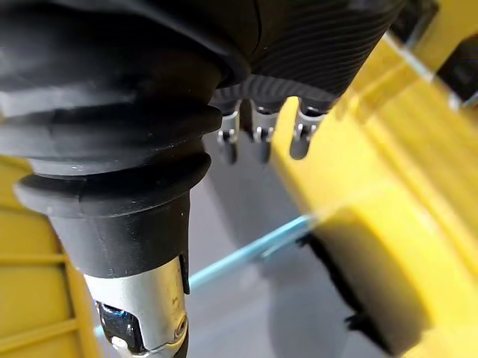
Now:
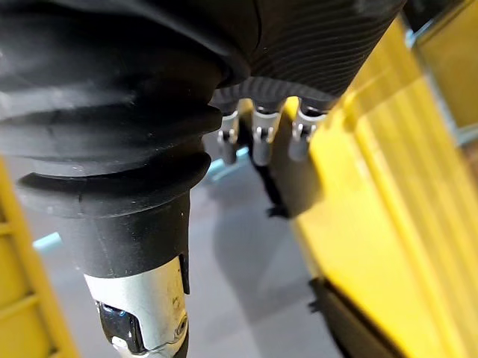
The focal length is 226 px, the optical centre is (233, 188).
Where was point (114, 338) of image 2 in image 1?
on the gripper
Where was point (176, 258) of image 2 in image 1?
on the gripper
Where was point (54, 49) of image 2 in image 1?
on the gripper
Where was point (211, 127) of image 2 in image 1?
on the gripper
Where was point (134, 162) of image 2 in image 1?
on the gripper
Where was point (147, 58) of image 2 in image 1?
on the gripper
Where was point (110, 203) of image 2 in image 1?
on the gripper
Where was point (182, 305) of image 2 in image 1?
on the gripper
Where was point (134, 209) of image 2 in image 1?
on the gripper
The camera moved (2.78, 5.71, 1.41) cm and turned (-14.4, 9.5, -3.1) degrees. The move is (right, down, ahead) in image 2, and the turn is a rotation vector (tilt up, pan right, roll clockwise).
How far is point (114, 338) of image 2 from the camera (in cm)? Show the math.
Same point in image 1: it moves with the camera, so can't triangulate
Estimated depth ≈ 8.3 cm
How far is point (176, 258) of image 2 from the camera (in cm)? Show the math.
Same point in image 1: it moves with the camera, so can't triangulate
Estimated depth ≈ 8.2 cm
